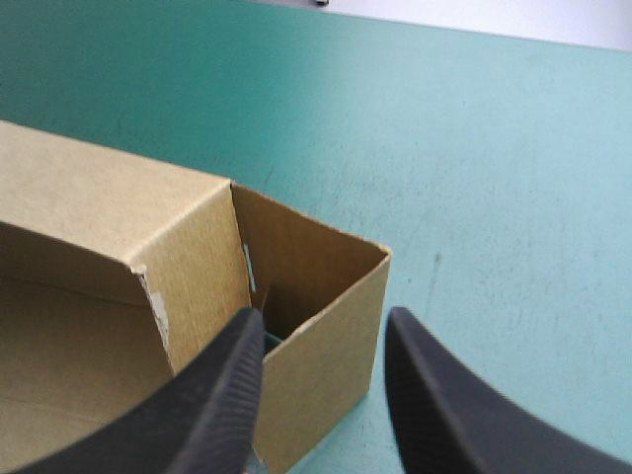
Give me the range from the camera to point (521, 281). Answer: 452 mm
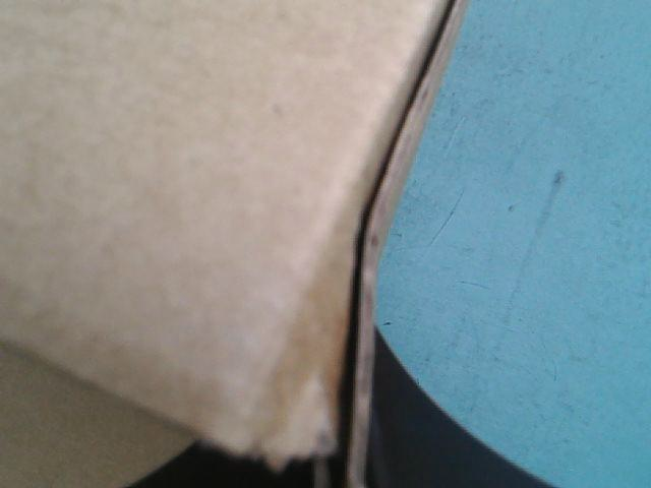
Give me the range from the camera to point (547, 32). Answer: 351 mm
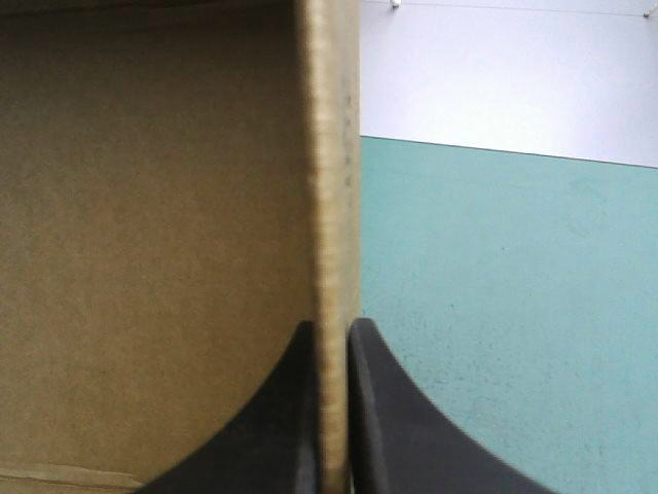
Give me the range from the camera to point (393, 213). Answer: 568 mm
